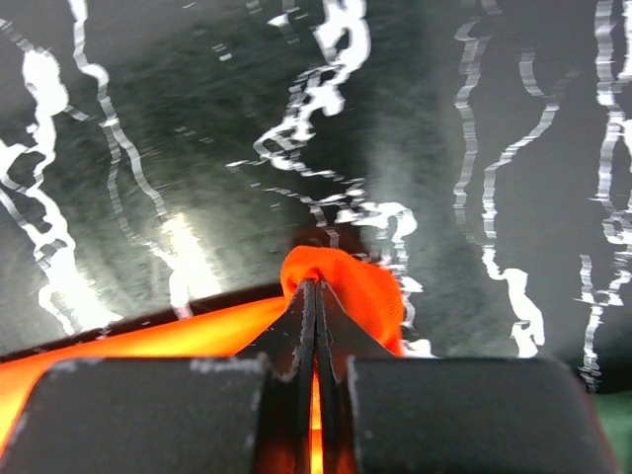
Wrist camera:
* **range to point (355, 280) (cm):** 15.0
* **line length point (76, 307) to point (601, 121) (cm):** 22.9
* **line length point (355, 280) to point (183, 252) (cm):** 7.2
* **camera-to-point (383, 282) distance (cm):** 16.3
